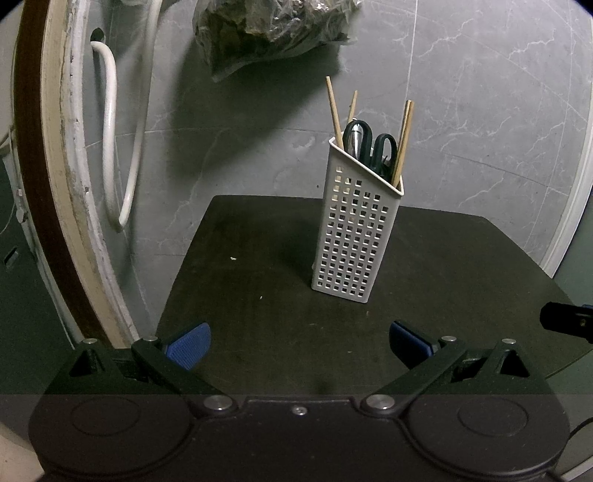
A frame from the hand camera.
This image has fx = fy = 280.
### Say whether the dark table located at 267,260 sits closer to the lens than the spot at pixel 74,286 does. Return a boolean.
True

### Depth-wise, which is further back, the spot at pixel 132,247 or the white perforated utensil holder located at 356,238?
spot at pixel 132,247

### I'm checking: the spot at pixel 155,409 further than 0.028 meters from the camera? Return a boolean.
True

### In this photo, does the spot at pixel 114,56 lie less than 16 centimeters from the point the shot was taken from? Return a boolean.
False

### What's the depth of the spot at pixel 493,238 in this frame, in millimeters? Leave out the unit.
516

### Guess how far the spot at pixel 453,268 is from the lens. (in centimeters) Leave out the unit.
39.4

